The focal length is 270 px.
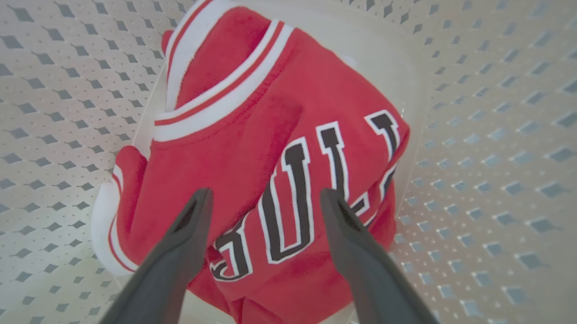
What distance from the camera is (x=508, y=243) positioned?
104 millimetres

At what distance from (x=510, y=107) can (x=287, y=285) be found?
145 mm

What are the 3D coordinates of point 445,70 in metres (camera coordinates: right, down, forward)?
(0.091, -0.054, 0.164)

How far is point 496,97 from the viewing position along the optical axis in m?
0.13

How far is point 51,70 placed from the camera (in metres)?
0.14

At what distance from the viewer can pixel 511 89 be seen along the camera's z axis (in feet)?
0.40

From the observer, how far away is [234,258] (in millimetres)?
154

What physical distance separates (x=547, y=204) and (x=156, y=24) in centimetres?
24.2

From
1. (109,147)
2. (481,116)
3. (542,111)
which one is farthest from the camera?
(109,147)

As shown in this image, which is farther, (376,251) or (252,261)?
(252,261)

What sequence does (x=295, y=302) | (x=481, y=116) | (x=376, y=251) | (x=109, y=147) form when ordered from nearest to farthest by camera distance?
(x=376, y=251) → (x=481, y=116) → (x=295, y=302) → (x=109, y=147)

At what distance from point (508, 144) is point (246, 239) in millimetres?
132

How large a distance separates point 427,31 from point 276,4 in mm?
104

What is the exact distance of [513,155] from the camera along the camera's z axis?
114 mm

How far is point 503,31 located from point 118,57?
21.8 cm

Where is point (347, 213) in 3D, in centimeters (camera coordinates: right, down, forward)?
(1.9, 1.7, 9.0)

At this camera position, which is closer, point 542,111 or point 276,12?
point 542,111

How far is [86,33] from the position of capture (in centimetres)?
14.9

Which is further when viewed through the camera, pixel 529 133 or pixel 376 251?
pixel 529 133

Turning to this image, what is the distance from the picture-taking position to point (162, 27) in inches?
7.94

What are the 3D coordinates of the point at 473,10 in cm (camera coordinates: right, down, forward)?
(9.0, -7.4, 13.7)

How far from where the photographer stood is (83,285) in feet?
0.59

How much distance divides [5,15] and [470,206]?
229 mm
